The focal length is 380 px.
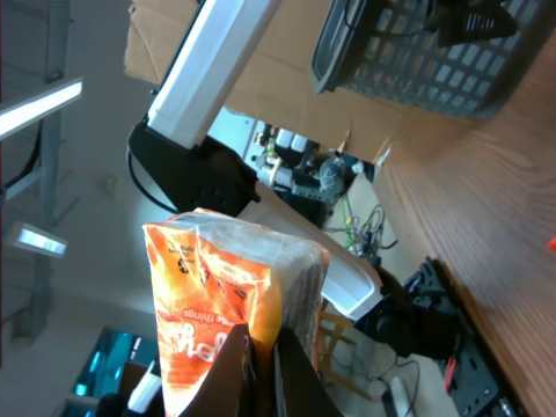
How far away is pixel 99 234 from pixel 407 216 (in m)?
4.686

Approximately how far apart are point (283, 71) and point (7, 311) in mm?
5416

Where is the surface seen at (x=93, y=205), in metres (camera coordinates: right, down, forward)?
(-2.253, -0.035, 4.514)

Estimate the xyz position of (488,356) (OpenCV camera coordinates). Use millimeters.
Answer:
(252, 177, 454)

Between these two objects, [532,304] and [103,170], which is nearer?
[532,304]

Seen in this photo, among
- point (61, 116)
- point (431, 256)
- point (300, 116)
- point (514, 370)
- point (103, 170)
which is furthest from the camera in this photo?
point (103, 170)

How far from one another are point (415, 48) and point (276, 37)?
0.377m

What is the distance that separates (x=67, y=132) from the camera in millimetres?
4137

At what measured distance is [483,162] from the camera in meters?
0.583

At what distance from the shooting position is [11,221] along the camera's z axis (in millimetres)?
4215

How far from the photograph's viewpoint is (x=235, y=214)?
37.7cm

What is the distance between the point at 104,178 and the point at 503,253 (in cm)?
455.4

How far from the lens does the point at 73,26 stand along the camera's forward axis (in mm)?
3642

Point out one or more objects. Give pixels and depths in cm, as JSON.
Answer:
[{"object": "packet", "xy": [209, 289], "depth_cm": 10.0}, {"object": "basket", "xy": [445, 58], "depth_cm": 53.1}]

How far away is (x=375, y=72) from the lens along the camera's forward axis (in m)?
0.537

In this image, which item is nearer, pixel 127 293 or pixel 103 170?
pixel 103 170

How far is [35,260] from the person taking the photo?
15.329 ft

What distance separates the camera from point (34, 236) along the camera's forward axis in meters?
4.241
